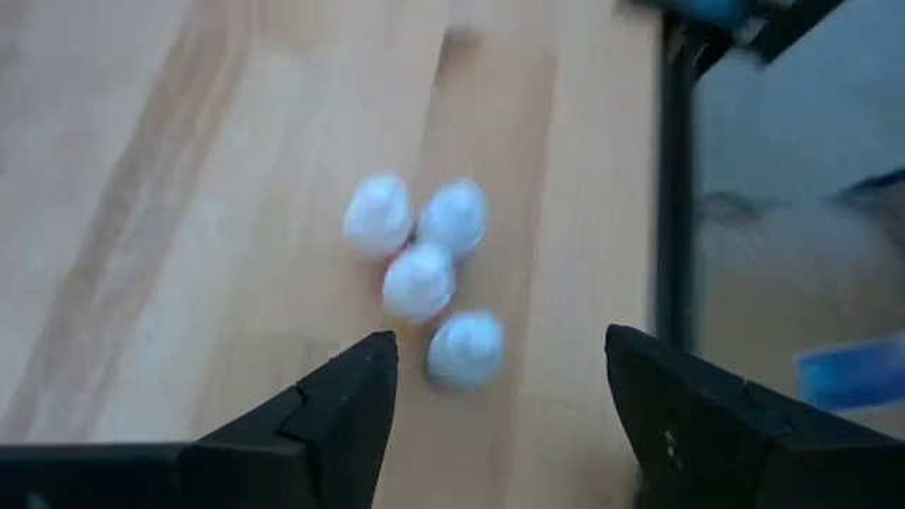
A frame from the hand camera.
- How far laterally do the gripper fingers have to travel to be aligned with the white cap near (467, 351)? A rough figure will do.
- Estimate: 8 millimetres to the left.
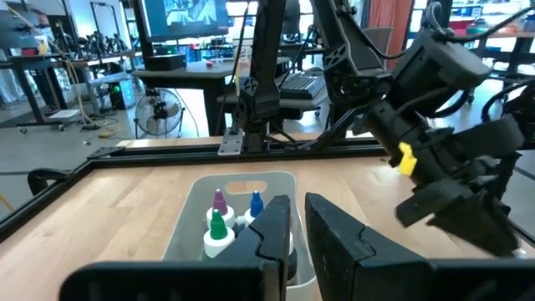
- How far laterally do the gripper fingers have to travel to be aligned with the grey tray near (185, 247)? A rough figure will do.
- Estimate: 100 millimetres to the left.
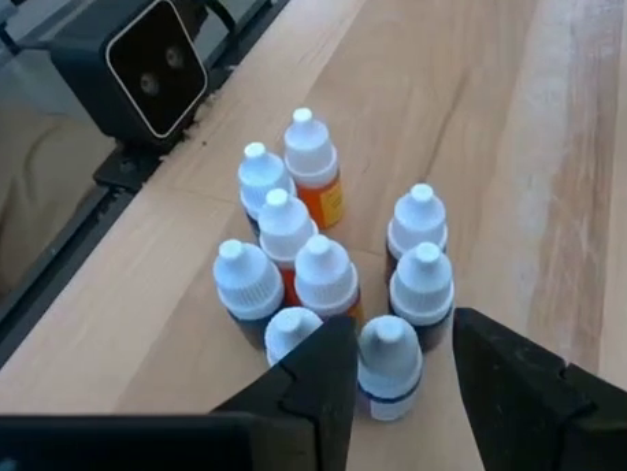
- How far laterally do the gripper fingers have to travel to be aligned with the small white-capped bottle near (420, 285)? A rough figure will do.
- Estimate: 4 millimetres to the right.
